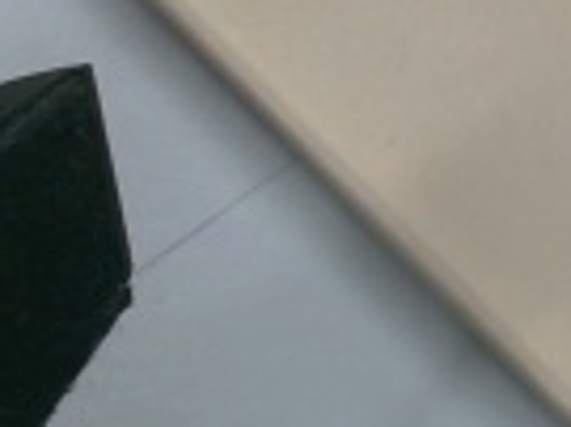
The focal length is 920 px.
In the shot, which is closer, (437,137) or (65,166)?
(65,166)

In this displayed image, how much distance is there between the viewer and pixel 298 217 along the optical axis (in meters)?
0.203

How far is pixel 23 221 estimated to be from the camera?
8.1 centimetres

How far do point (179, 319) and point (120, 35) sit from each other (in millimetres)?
70

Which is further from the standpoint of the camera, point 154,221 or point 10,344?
point 154,221

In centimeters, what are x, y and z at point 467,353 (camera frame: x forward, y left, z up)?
(19.0, -3.8, -2.9)

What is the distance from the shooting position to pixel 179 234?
0.201m

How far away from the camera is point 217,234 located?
201 mm

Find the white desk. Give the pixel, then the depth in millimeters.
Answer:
(251, 395), 186 millimeters

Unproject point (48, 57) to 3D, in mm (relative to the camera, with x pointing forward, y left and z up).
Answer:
(220, 50, 35)

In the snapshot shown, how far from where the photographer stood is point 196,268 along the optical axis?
19.8 cm

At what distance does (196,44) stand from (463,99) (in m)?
0.062

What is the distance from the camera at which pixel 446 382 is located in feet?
0.615

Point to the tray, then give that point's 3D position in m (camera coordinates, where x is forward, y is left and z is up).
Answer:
[568, 61], at (0.218, -0.070, 0.038)

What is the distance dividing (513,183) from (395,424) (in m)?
0.060

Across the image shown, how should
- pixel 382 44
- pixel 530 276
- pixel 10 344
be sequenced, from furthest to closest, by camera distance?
1. pixel 382 44
2. pixel 530 276
3. pixel 10 344

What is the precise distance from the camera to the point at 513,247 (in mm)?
197

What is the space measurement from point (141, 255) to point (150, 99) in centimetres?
3.8

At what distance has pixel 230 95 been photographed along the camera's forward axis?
8.55 inches
